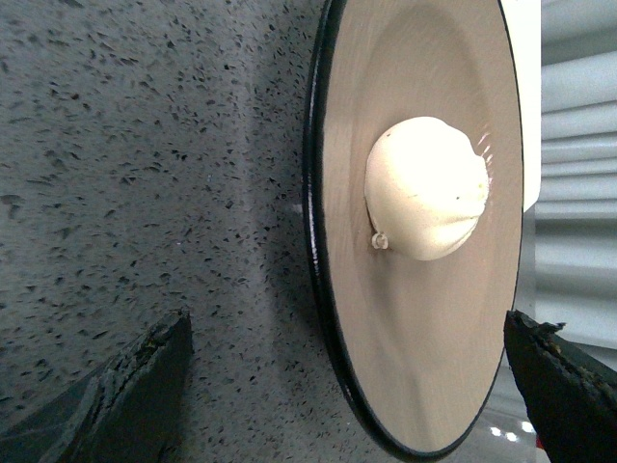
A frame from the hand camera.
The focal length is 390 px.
pixel (336, 145) or pixel (573, 323) in front = Pixel (336, 145).
nearer of pixel (535, 208) and pixel (109, 390) = Pixel (109, 390).
farther object (pixel (529, 336) | pixel (443, 34)) = Pixel (443, 34).
measured depth of pixel (200, 373) = 5in.
